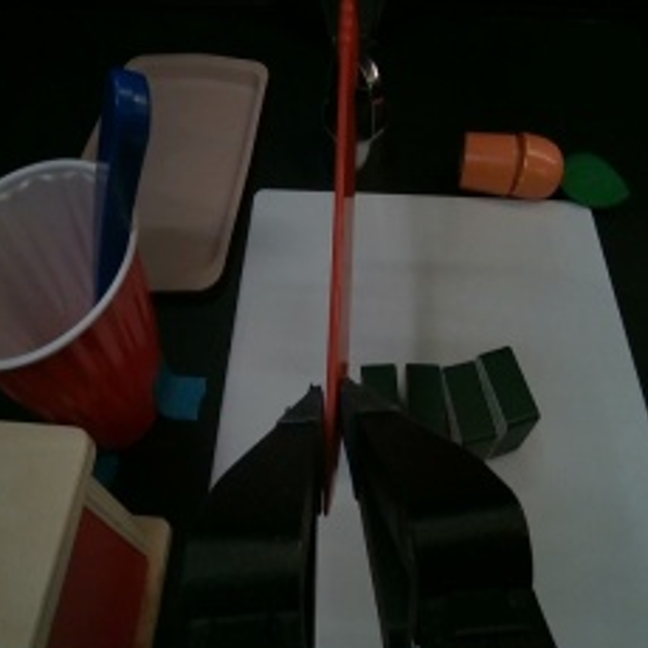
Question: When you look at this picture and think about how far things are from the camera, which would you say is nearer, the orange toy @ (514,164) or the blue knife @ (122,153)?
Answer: The blue knife

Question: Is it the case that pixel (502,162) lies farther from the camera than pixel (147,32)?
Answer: No

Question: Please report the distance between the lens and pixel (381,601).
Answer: 10.3 centimeters

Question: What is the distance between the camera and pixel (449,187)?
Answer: 35.7 centimeters

